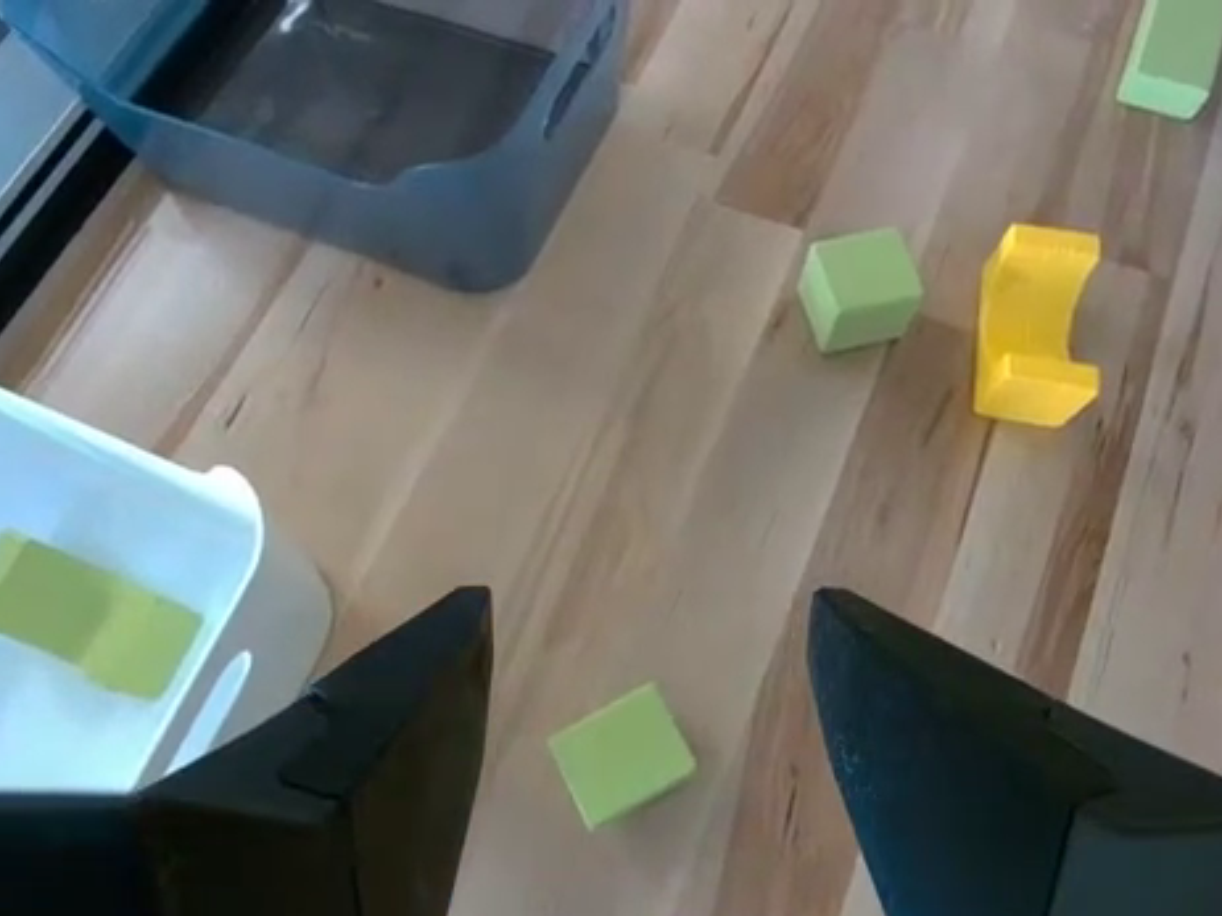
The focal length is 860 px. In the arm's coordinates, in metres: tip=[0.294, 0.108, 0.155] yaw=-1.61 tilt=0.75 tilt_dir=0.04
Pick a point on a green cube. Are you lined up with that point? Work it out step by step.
Green cube: pixel (621, 756)
Spot straight below the gripper: (660, 748)
Offset right in the picture ~ -0.011 m
Offset up in the picture ~ -0.001 m
Picture right, in the arm's axes = (cos(yaw), sin(yaw)) = (cos(-1.61), sin(-1.61)) = (-0.039, -0.999)
Picture up, in the arm's axes = (-sin(yaw), cos(yaw)) = (0.999, -0.039)
Move = offset right * picture right + offset up * picture up = -0.011 * (-0.039, -0.999) + (-0.001) * (0.999, -0.039) = (-0.001, 0.011) m
Target = tip + move = (0.294, 0.108) + (-0.001, 0.011) = (0.293, 0.119) m
Distance to move = sqrt((-0.001)**2 + 0.011**2) = 0.011 m
Lined up (within 0.02 m)? 0.011 < 0.02, so yes
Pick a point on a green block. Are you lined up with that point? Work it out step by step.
Green block: pixel (75, 608)
Spot straight below the gripper: (660, 748)
Offset right in the picture ~ -0.186 m
Offset up in the picture ~ 0.044 m
Picture right, in the arm's axes = (cos(yaw), sin(yaw)) = (cos(-1.61), sin(-1.61)) = (-0.039, -0.999)
Picture up, in the arm's axes = (-sin(yaw), cos(yaw)) = (0.999, -0.039)
Move = offset right * picture right + offset up * picture up = -0.186 * (-0.039, -0.999) + 0.044 * (0.999, -0.039) = (0.051, 0.184) m
Target = tip + move = (0.294, 0.108) + (0.051, 0.184) = (0.345, 0.292) m
Distance to move = sqrt(0.051**2 + 0.184**2) = 0.191 m
Lined up (within 0.02 m)? 0.191 >= 0.02, so no
